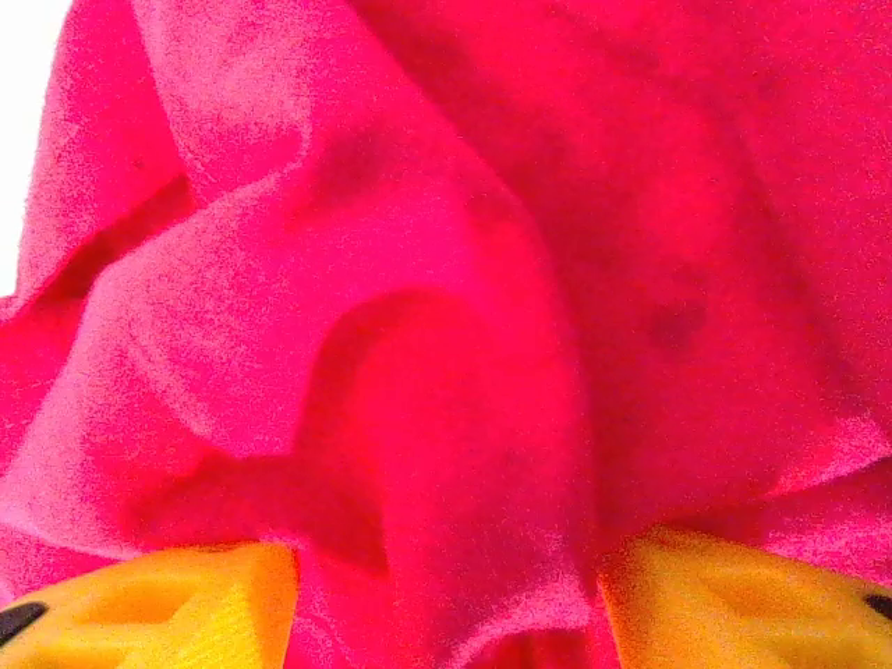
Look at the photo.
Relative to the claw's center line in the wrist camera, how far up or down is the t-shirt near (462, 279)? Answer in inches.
up 1.9
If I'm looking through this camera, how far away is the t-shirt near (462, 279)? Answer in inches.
2.9
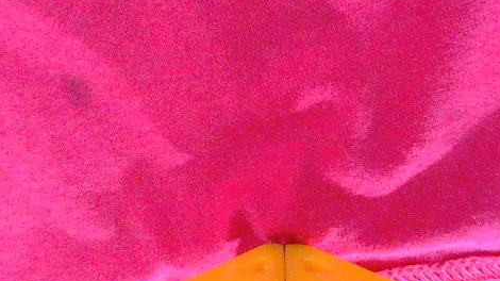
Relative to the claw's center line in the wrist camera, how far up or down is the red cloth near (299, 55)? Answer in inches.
up 1.8
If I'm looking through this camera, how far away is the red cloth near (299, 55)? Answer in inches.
3.3
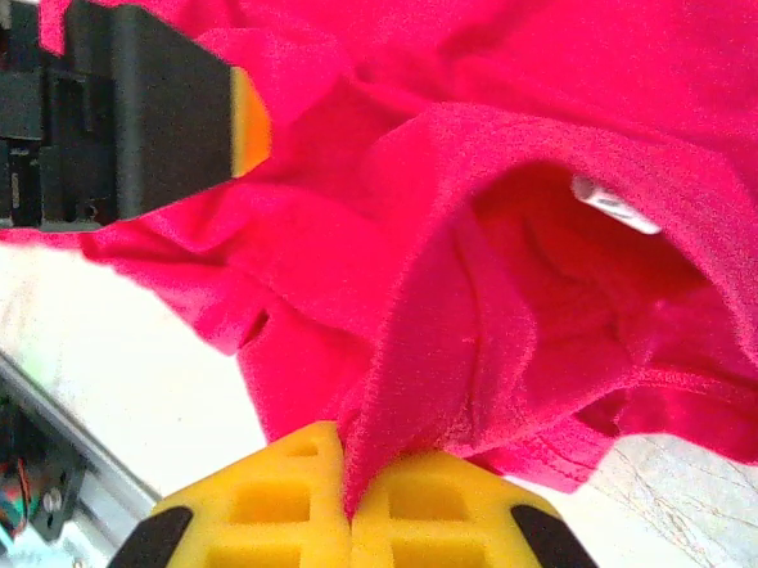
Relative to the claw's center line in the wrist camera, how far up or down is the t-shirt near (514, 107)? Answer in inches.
up 1.4
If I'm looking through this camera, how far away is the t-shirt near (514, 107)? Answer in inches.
8.9
